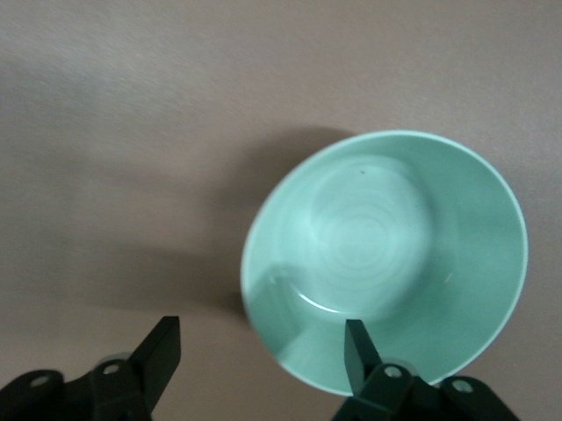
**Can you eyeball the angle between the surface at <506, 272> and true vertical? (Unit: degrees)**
22

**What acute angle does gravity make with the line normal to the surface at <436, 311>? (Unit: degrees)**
73

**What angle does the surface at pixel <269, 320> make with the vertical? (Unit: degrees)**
16

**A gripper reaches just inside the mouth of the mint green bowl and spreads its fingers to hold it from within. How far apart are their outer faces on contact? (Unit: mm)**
116

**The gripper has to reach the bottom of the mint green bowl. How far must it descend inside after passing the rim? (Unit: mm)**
42

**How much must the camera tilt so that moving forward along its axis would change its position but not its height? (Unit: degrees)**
76

